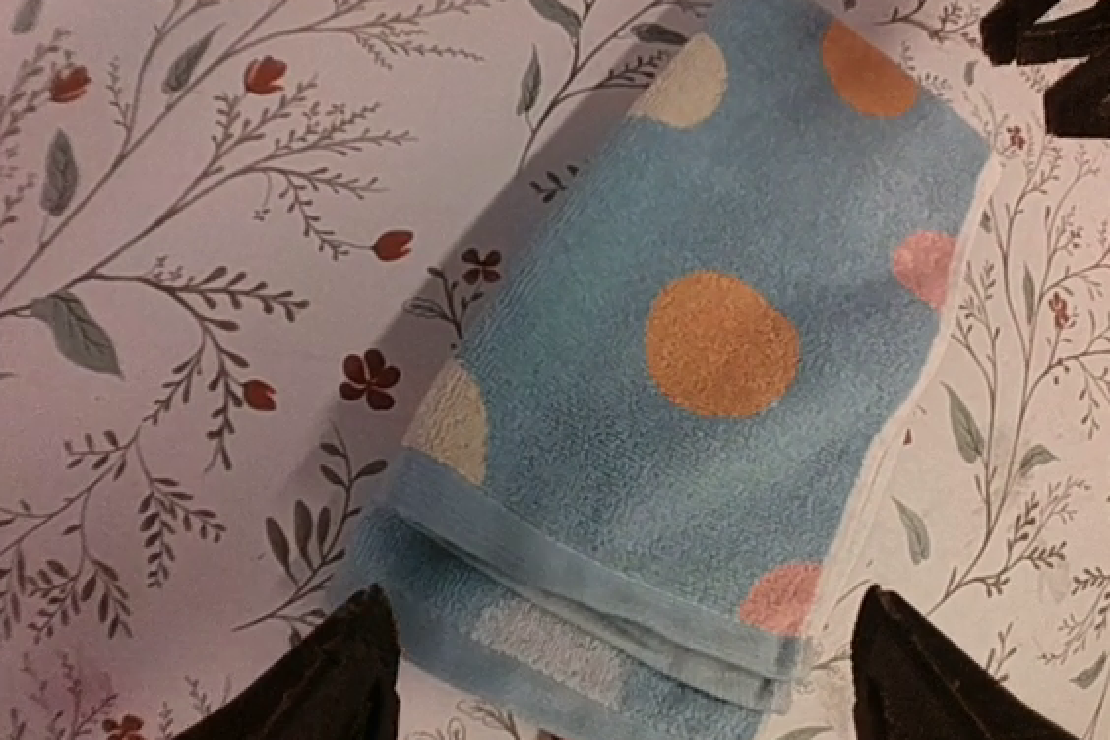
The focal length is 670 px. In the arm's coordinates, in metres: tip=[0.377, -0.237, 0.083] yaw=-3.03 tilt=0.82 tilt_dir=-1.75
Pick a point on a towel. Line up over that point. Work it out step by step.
Towel: at (597, 538)
Spot straight below the gripper: (550, 587)
Error right in the picture ≈ 0.010 m
Error up in the picture ≈ 0.012 m
Picture right, in the arm's axes = (cos(yaw), sin(yaw)) = (cos(-3.03), sin(-3.03)) = (-0.994, -0.111)
Picture up, in the arm's axes = (-sin(yaw), cos(yaw)) = (0.111, -0.994)
Move = error right · picture right + error up · picture up = 0.010 · (-0.994, -0.111) + 0.012 · (0.111, -0.994) = (-0.009, -0.013) m
New position = tip + move = (0.377, -0.237) + (-0.009, -0.013) = (0.368, -0.250) m
Distance to move = √((-0.009)² + (-0.013)²) = 0.016 m
Lined up already (within 0.02 m)? 0.016 < 0.02, so yes
